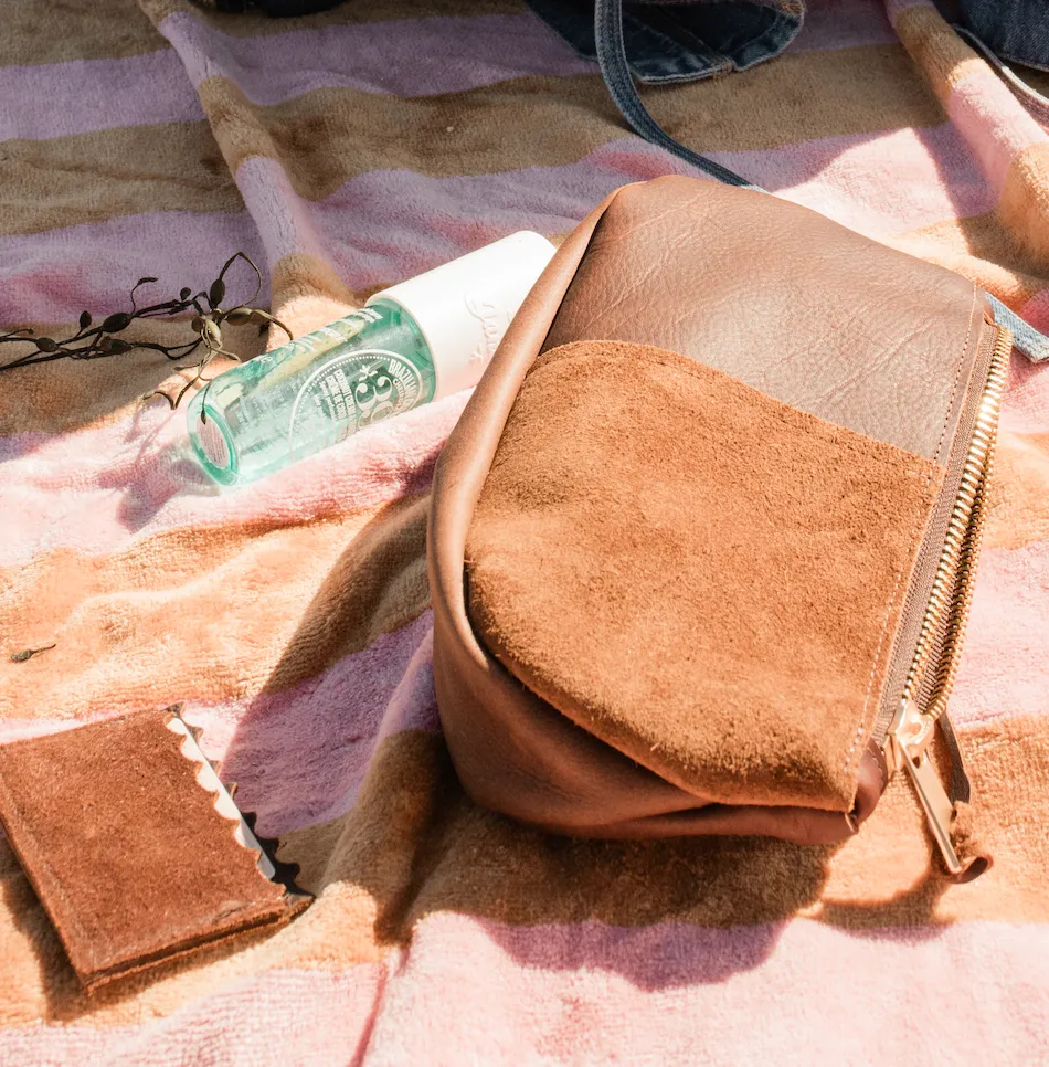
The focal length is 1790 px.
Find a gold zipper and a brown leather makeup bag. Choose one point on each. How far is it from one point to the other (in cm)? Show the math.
Gold zipper: pixel (949, 617), depth ≈ 50.6 cm
Brown leather makeup bag: pixel (716, 526), depth ≈ 46.9 cm
Difference across the image ≈ 7.4 cm
Depth difference = 50.6 − 46.9 = 3.7 cm
Distance = √(difference across the image² + depth difference²) = √(7.4² + 3.7²) = 8.3 cm
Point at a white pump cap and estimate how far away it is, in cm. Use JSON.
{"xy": [472, 305], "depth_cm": 63.2}
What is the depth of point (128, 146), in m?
0.826
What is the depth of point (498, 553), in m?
0.462
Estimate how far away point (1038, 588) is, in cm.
58.5
